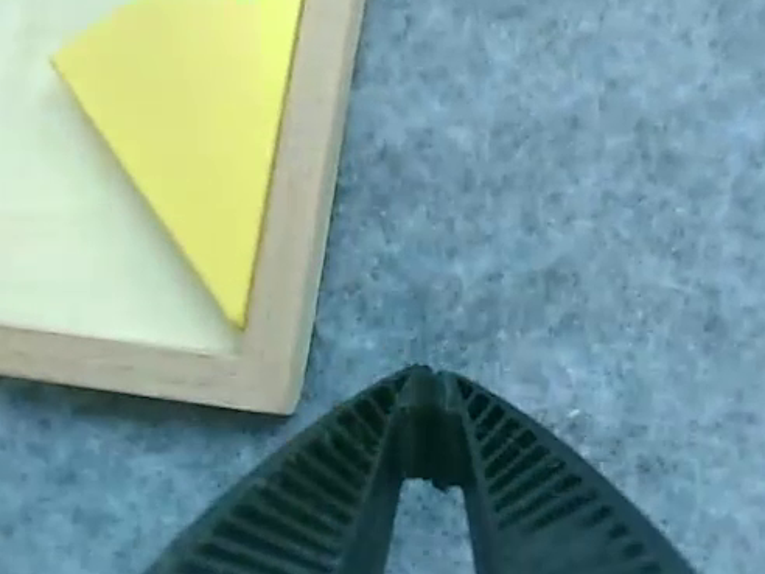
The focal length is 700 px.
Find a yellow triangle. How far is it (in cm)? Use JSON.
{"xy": [178, 78], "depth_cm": 13.3}
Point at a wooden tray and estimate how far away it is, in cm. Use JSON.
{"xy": [81, 296], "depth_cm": 14.0}
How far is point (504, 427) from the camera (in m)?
0.107
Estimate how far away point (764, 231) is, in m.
0.137
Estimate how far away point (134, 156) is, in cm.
13.2
